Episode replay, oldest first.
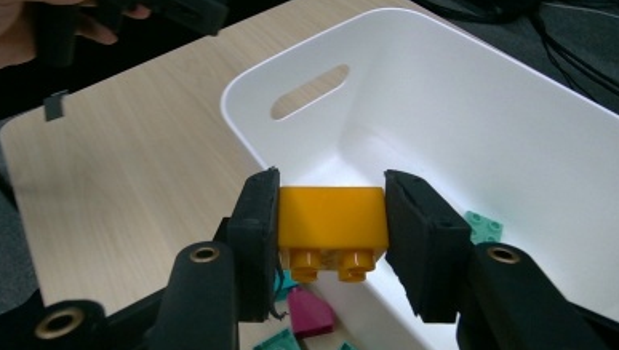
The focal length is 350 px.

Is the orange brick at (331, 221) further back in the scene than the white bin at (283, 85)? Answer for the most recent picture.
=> No
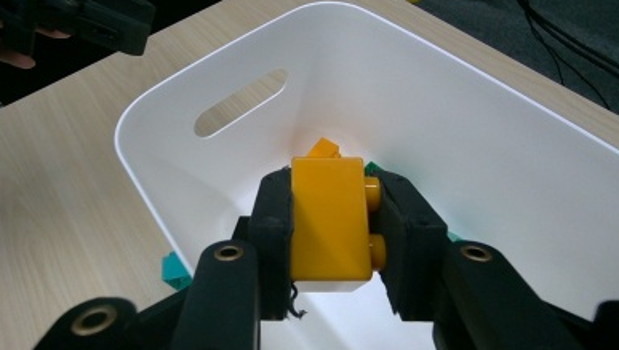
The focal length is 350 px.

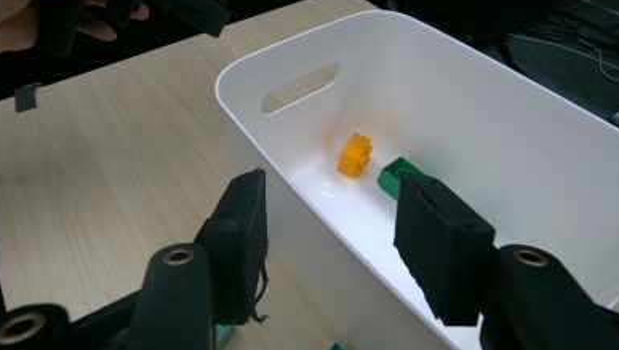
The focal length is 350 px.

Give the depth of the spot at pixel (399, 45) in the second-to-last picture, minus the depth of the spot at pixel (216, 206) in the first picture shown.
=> -120 mm
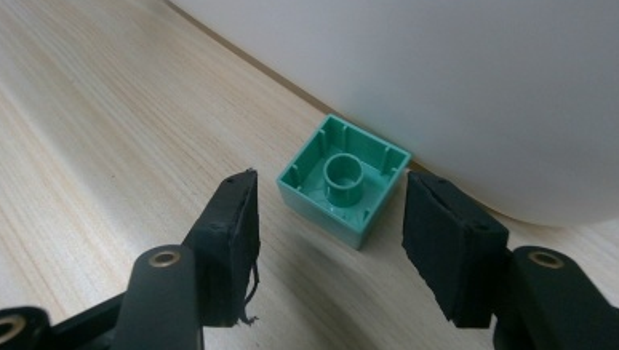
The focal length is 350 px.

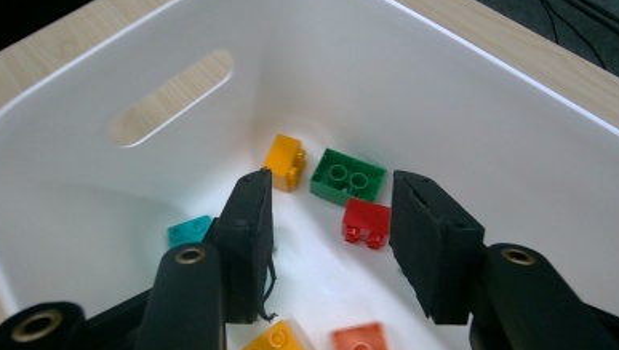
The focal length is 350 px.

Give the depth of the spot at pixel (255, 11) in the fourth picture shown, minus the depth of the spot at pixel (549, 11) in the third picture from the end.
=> -1827 mm
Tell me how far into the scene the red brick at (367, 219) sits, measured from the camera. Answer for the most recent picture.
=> Approx. 228 mm
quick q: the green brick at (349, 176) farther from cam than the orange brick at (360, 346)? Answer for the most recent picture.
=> Yes
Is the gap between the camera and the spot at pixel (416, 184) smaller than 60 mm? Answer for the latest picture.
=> No
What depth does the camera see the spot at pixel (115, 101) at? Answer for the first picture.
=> Approx. 439 mm
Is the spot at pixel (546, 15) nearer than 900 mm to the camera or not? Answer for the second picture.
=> No
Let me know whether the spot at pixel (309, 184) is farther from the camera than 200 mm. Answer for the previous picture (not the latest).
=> No
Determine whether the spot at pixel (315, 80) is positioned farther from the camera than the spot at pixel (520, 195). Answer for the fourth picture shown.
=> Yes
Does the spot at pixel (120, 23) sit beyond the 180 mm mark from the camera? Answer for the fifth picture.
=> Yes
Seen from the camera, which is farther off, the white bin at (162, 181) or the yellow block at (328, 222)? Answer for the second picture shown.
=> The white bin
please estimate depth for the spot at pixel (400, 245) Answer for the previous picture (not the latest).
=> Approx. 121 mm
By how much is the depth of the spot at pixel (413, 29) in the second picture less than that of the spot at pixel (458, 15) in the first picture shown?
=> 1137 mm
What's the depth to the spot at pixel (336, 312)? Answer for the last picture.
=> Approx. 234 mm
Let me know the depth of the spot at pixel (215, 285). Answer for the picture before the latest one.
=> Approx. 69 mm
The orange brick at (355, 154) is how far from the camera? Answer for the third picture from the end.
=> Approx. 337 mm
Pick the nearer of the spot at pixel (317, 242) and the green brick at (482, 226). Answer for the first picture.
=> The spot at pixel (317, 242)
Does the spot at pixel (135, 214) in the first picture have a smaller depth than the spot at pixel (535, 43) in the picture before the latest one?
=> No
